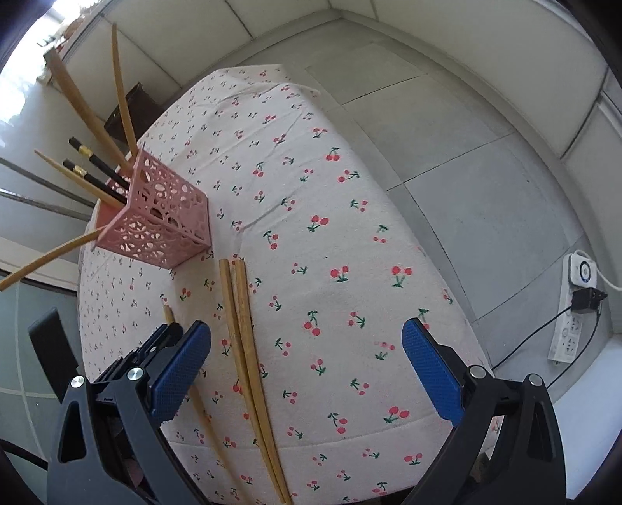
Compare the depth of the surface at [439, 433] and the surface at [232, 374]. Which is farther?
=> The surface at [232, 374]
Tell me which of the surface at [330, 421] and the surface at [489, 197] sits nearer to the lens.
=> The surface at [330, 421]
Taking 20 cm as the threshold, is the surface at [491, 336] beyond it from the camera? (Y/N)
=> Y
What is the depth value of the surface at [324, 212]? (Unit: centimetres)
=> 18.8 cm
